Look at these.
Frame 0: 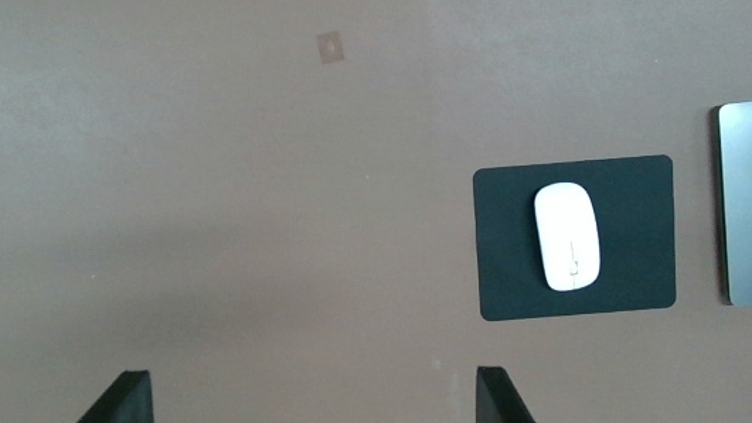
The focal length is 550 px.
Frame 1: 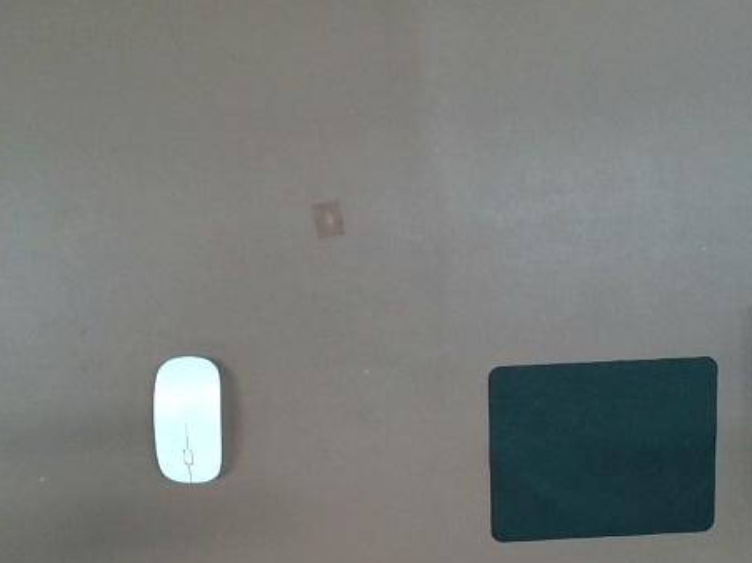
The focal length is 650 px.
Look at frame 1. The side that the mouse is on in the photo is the left.
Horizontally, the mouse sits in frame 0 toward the right.
